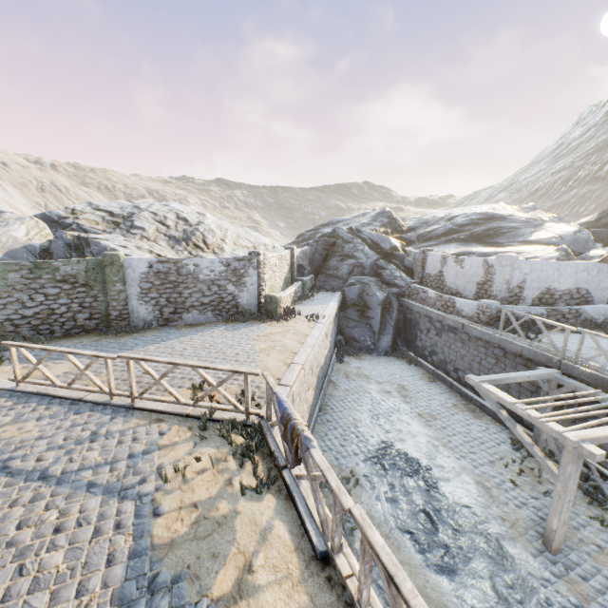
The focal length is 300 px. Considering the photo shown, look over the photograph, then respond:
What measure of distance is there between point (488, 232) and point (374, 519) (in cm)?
2619

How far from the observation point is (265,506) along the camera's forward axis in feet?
15.0

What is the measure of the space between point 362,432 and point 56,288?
1293 centimetres

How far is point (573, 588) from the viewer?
6.48 m

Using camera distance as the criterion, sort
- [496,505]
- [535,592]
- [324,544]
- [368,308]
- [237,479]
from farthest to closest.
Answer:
[368,308] > [496,505] > [535,592] > [237,479] > [324,544]

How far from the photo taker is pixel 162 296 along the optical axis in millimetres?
13156

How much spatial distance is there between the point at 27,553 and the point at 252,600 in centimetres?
300

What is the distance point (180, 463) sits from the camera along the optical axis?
5.44 metres

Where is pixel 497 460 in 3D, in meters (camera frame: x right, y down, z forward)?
(6.47, 5.23, 10.18)

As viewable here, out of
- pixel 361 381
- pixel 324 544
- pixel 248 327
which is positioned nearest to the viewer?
pixel 324 544

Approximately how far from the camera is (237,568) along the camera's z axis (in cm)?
373

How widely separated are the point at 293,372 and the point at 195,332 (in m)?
5.73

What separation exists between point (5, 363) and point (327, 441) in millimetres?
10748

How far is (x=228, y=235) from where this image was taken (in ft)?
79.0

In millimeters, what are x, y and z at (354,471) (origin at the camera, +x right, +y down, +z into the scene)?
(1609, 5309, 9625)

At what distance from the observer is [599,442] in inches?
262

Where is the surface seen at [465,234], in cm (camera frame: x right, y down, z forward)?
(1423, -613, 2670)

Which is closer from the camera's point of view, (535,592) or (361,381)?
(535,592)

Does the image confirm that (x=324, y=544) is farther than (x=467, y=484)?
No

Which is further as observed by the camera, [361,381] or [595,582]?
[361,381]

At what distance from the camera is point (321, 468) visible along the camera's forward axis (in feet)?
12.5

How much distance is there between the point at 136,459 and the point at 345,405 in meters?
9.40

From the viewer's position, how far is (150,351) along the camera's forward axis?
10492mm
